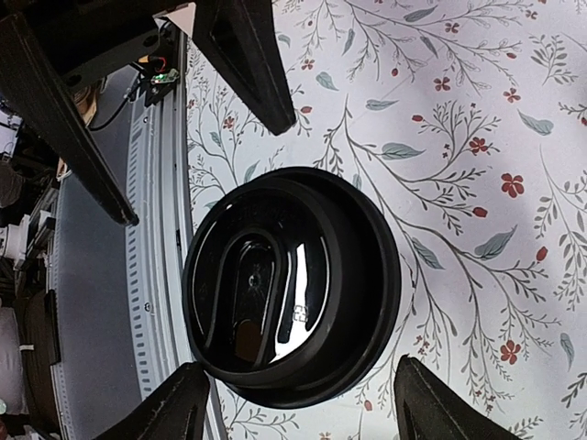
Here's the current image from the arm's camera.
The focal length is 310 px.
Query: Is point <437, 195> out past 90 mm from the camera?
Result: yes
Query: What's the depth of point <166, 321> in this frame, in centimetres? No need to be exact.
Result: around 30 cm
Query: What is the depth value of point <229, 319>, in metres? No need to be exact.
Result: around 0.10 m
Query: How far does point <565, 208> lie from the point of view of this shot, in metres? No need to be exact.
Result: around 0.14 m
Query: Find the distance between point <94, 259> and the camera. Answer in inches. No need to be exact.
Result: around 17 in
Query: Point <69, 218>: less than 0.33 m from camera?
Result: no
